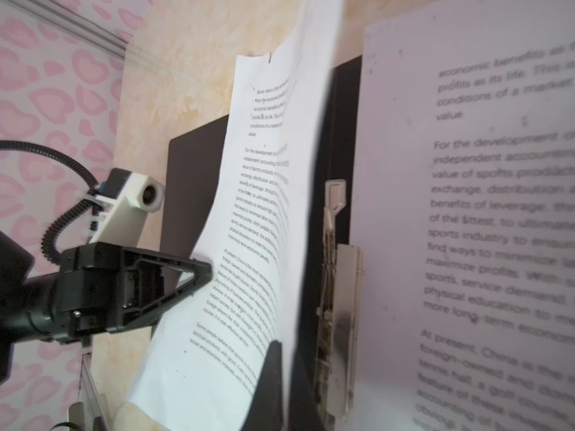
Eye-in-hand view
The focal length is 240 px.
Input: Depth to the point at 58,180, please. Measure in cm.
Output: About 54.3 centimetres.
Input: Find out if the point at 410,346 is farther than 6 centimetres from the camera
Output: Yes.
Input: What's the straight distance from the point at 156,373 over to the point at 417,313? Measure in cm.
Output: About 24.1 centimetres.
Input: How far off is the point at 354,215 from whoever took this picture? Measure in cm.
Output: About 12.9 centimetres.
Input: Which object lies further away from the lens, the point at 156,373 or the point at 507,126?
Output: The point at 156,373.
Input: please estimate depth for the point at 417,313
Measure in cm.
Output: About 10.6 centimetres.
